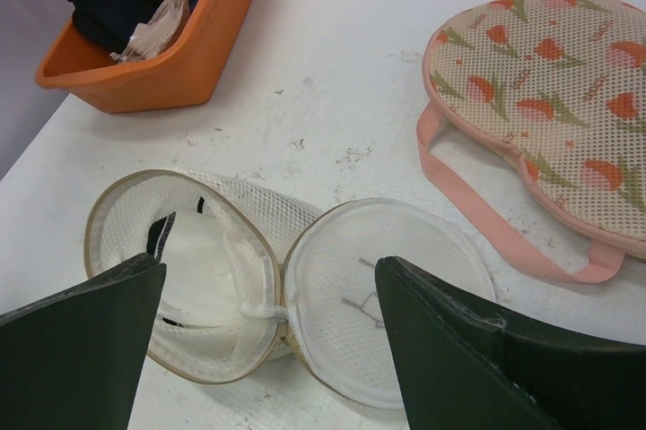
Should a rope on the pink strap located at (509, 242) be pulled leftwards to centre it in the frame?
Answer: Yes.
Measuring the gap starting at the gripper and ending at the pink strap located at (509, 242), which direction would the ruler point, from the camera's view, left or right?
Answer: Right.
One statement says the laundry bag located at (540, 66) is right of the image centre; another says it is left. Which should be accepted, the second or the first?
Answer: The first.
To slide the laundry bag located at (540, 66) toward the centre of the photo, which side of it should I push, left or right?
Answer: Right.
